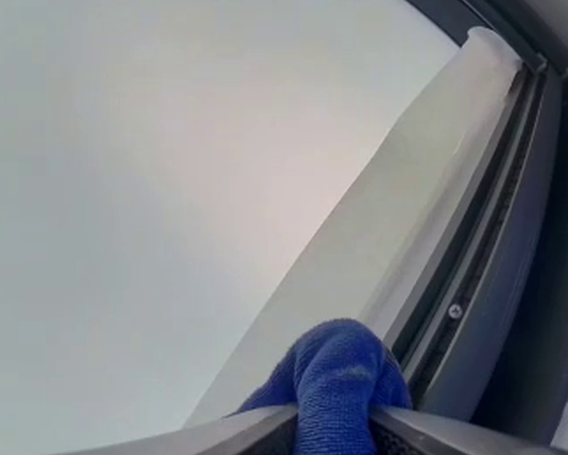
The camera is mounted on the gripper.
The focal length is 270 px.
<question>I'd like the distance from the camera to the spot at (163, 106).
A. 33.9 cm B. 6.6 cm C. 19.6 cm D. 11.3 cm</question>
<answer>C. 19.6 cm</answer>
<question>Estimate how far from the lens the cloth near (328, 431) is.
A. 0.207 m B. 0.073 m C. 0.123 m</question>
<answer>B. 0.073 m</answer>
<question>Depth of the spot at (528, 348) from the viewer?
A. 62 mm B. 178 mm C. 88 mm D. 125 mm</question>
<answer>C. 88 mm</answer>
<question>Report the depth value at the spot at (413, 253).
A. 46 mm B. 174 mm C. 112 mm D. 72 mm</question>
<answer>B. 174 mm</answer>
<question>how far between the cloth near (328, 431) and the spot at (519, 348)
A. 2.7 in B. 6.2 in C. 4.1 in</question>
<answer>C. 4.1 in</answer>
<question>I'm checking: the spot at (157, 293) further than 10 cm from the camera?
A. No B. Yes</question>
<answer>B. Yes</answer>
